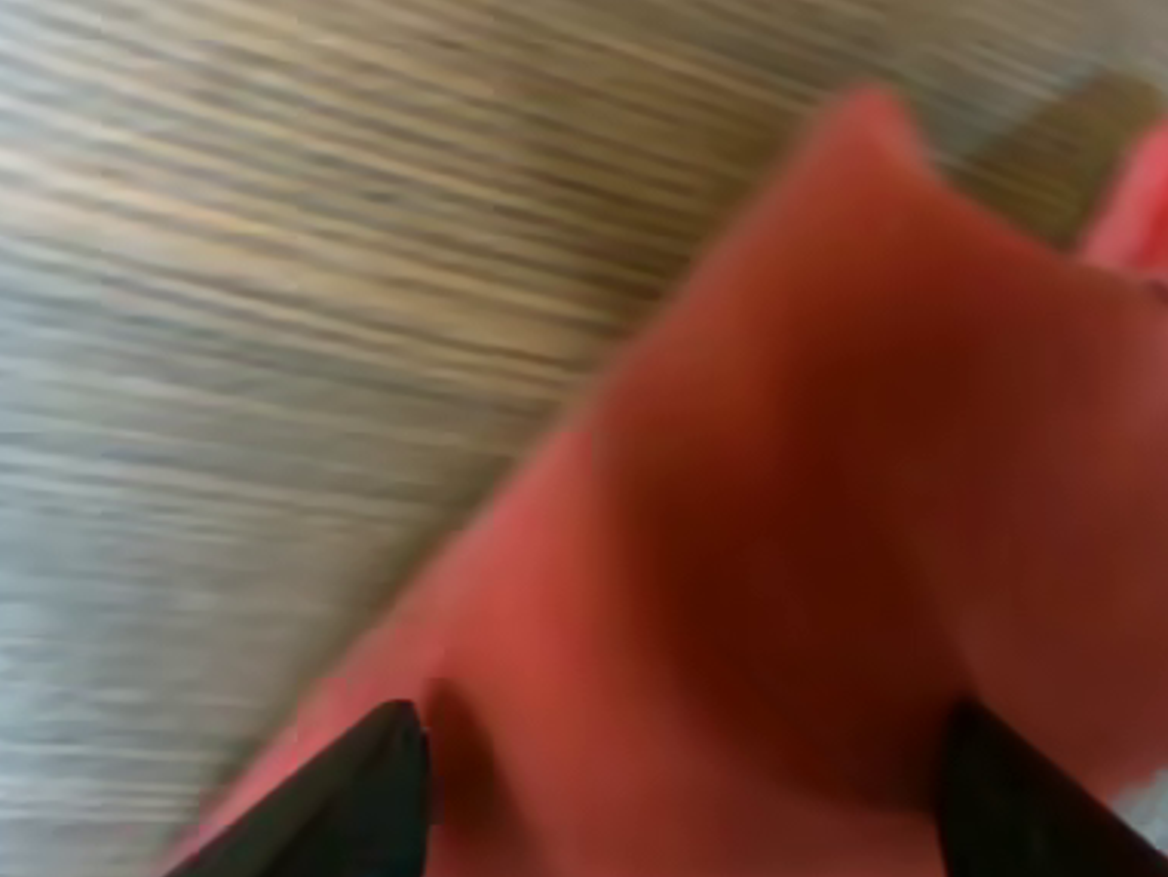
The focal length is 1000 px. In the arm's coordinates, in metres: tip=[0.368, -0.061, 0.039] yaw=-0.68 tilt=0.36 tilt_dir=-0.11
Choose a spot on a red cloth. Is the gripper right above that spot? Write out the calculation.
Red cloth: at (936, 461)
Going straight down, the gripper lands at: (645, 678)
Error right in the image ≈ 0.030 m
Error up in the image ≈ 0.023 m
Image right, in the arm's axes = (cos(yaw), sin(yaw)) = (cos(-0.68), sin(-0.68)) = (0.778, -0.629)
Image up, in the arm's axes = (-sin(yaw), cos(yaw)) = (0.629, 0.778)
Move = error right · image right + error up · image up = 0.030 · (0.778, -0.629) + 0.023 · (0.629, 0.778) = (0.038, -0.001) m
Goal = tip + move = (0.368, -0.061) + (0.038, -0.001) = (0.406, -0.062) m
Length of the move = √(0.038² + (-0.001)²) = 0.038 m
Lined up (within 0.02 m)? 0.038 ≥ 0.02, so no
